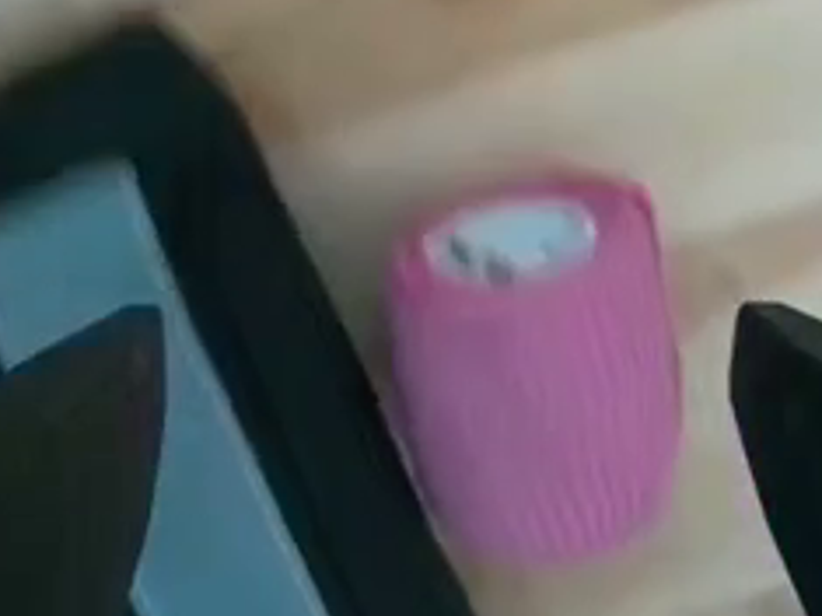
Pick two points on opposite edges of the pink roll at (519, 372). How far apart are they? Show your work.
True size: about 4.8 cm
Opposite edges: (394, 380), (680, 363)
Size in pixels = sqrt((680 - 394)^2 + (380 - 363)^2) = 287 px
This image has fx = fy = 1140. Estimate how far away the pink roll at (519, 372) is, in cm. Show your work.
Depth = focal length * true size / size in pixels = 1140 * 4.8 / 287 = 19.1 cm
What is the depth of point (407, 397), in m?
0.191
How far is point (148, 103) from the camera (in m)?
0.165
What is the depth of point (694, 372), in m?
0.232
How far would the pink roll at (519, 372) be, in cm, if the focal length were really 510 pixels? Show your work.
Depth = focal length * true size / size in pixels = 510 * 4.8 / 287 = 8.5 cm
